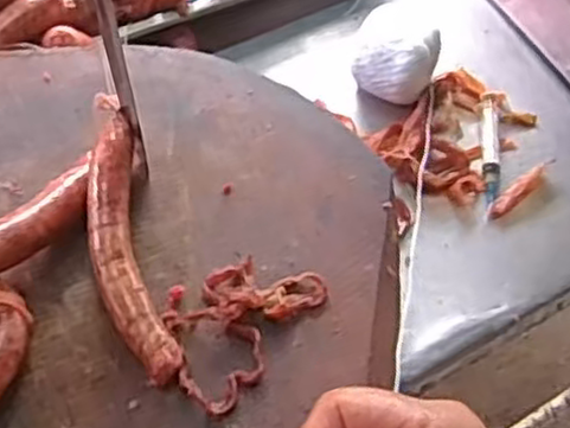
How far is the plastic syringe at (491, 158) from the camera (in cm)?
64.1
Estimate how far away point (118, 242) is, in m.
0.46
